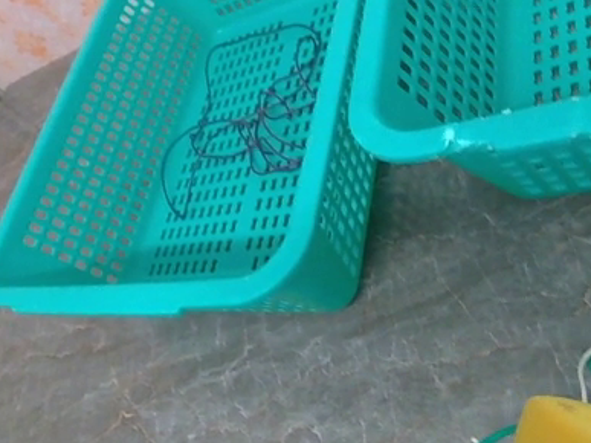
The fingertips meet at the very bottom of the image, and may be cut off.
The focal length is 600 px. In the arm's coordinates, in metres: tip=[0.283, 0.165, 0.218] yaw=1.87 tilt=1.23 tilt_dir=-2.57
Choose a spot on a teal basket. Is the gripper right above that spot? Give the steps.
Teal basket: at (539, 48)
Where the gripper would land: below the image
Gap right in the image ≈ 0.070 m
Gap up in the image ≈ 0.246 m
Image right, in the arm's axes = (cos(yaw), sin(yaw)) = (cos(1.87), sin(1.87)) = (-0.295, 0.956)
Image up, in the arm's axes = (-sin(yaw), cos(yaw)) = (-0.956, -0.295)
Move = gap right × image right + gap up × image up = 0.070 × (-0.295, 0.956) + 0.246 × (-0.956, -0.295) = (-0.256, -0.006) m
New position = tip + move = (0.283, 0.165) + (-0.256, -0.006) = (0.027, 0.159) m
Distance to move = √((-0.256)² + (-0.006)²) = 0.256 m
Lined up (within 0.02 m)? 0.256 ≥ 0.02, so no
